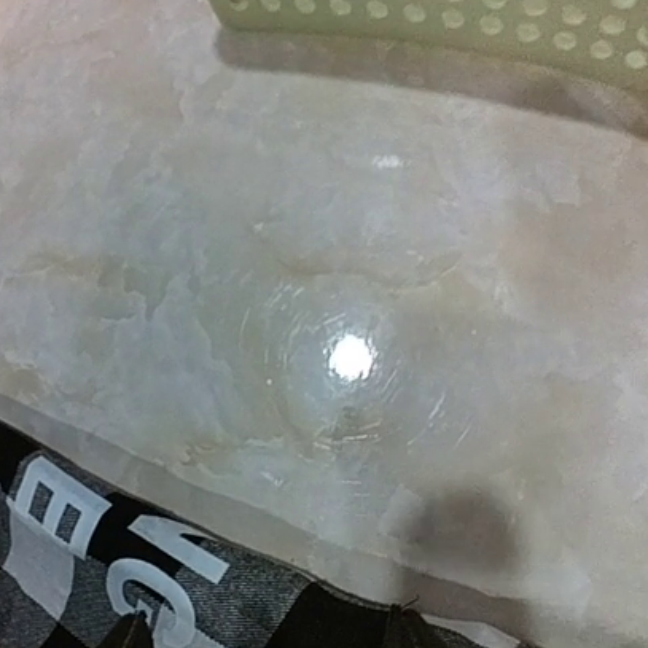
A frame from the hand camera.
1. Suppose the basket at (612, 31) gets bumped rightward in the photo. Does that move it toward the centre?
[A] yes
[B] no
B
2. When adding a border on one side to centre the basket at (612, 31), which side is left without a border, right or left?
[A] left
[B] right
A
